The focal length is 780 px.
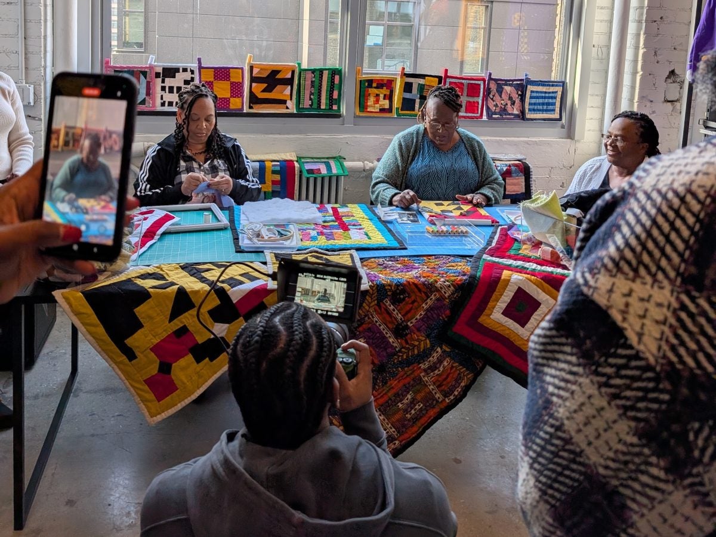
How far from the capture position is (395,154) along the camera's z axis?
4.22 meters

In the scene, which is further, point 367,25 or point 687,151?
point 367,25

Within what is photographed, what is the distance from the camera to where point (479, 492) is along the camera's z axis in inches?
107

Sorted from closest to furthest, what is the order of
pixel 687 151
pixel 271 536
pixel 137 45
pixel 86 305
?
pixel 687 151 < pixel 271 536 < pixel 86 305 < pixel 137 45

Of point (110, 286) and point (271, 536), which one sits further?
point (110, 286)

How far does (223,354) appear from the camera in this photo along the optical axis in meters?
2.53

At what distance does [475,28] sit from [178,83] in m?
1.99

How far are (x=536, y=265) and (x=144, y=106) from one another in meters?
2.96

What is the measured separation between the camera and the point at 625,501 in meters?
0.81

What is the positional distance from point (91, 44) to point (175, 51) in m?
0.49

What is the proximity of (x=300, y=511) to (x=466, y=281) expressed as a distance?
147 cm

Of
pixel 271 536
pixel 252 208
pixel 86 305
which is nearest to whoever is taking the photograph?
pixel 271 536

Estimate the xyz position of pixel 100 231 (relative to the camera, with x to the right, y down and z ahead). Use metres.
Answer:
(-0.39, -0.06, 1.20)

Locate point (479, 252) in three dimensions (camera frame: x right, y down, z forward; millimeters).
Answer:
(442, -58, 2846)

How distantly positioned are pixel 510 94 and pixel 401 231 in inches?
101

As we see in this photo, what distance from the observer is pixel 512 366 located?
2645mm

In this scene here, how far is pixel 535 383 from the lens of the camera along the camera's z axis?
881 mm

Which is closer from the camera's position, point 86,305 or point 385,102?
point 86,305

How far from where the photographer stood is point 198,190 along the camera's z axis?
351 cm

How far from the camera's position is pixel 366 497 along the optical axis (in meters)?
1.26

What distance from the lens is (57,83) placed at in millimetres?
1258

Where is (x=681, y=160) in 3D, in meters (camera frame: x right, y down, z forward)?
(0.32, -0.11, 0.77)

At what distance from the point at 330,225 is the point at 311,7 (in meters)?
2.32
